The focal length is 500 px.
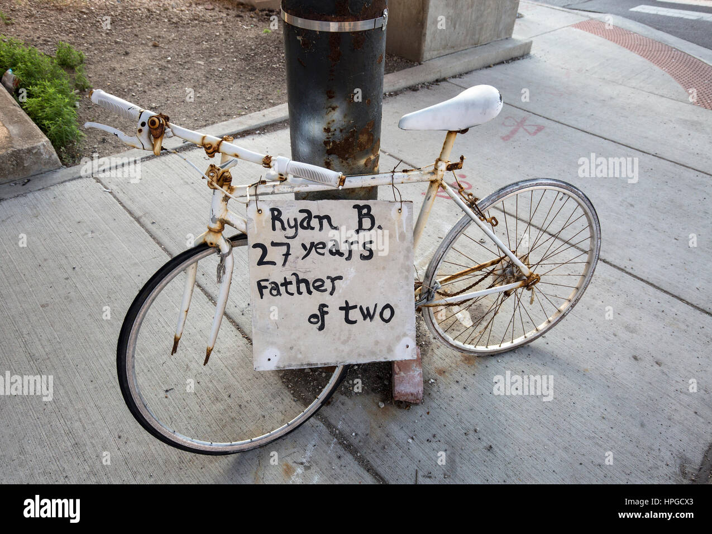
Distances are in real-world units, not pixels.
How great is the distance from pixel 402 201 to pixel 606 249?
1953 millimetres

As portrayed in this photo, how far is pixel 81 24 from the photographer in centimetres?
544

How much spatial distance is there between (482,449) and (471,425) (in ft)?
0.36

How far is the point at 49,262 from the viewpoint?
2698mm

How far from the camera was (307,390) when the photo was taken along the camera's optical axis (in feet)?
7.21

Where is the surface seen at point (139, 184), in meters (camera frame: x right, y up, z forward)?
(-1.43, 0.54, 3.31)

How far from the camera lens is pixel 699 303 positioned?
2.68 meters

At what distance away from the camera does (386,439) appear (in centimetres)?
203

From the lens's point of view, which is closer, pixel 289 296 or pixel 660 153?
pixel 289 296

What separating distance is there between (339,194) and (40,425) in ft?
4.95

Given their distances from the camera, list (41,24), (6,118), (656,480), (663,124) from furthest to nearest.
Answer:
(41,24) > (663,124) > (6,118) > (656,480)

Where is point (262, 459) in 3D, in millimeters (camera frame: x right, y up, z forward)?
(-363, -751, 1957)

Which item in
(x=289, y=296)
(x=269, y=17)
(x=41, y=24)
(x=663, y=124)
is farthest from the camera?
(x=269, y=17)

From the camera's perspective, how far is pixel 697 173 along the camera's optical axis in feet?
12.3

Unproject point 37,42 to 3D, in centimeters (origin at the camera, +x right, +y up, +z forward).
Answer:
(-310, 218, 490)

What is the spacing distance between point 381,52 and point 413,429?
148 centimetres

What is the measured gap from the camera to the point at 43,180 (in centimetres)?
329

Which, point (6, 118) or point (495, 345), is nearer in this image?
point (495, 345)

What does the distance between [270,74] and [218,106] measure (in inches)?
35.7

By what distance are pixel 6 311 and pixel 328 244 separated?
5.99 feet

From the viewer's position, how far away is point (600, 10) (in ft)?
26.2

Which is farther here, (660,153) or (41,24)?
(41,24)
